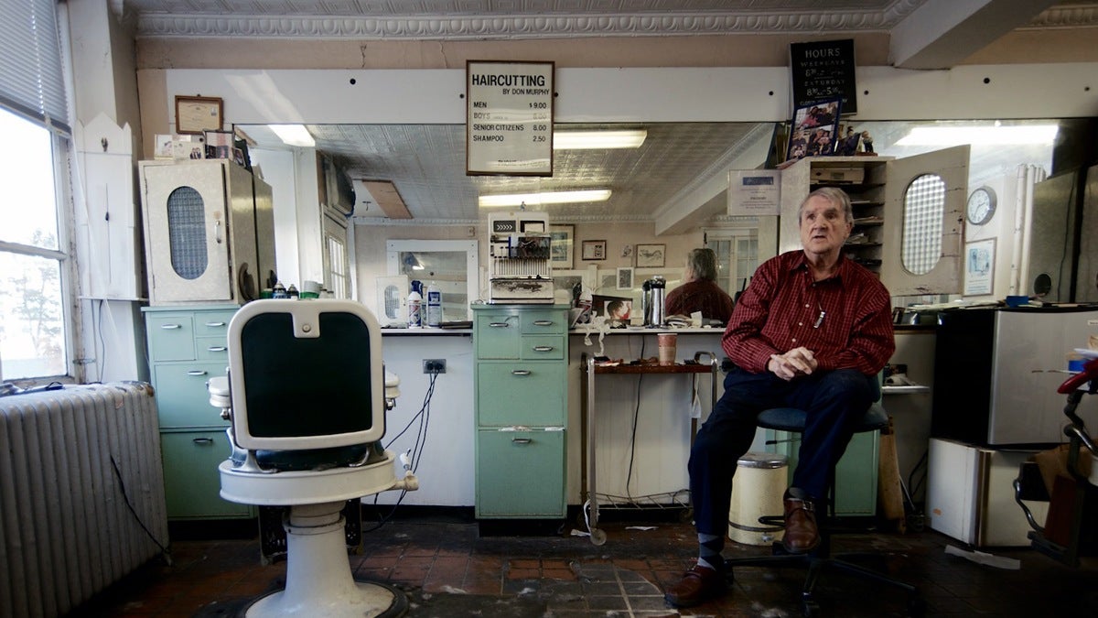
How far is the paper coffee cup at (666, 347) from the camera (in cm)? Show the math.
Edges: (667, 332), (667, 365)
Physical size ~ 17.7 cm
Size in pixels = 365 - 332 = 33 px
Focal length ~ 440 px
Depth = focal length * physical size / size in pixels = 440 * 17.7 / 33 = 236.0 cm
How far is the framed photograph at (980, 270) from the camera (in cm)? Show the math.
Edges: (981, 239), (979, 295)
Physical size ~ 38.5 cm
Size in pixels = sqrt((981 - 979)**2 + (295 - 239)**2) = 56 px
Depth = focal length * physical size / size in pixels = 440 * 38.5 / 56 = 302.5 cm
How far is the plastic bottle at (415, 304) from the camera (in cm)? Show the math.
Edges: (415, 280), (415, 327)
Physical size ~ 28.0 cm
Size in pixels = 327 - 280 = 47 px
Depth = focal length * physical size / size in pixels = 440 * 28.0 / 47 = 262.1 cm
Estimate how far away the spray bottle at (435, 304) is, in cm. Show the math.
Edges: (434, 282), (434, 326)
Physical size ~ 26.1 cm
Size in pixels = 326 - 282 = 44 px
Depth = focal length * physical size / size in pixels = 440 * 26.1 / 44 = 261.0 cm
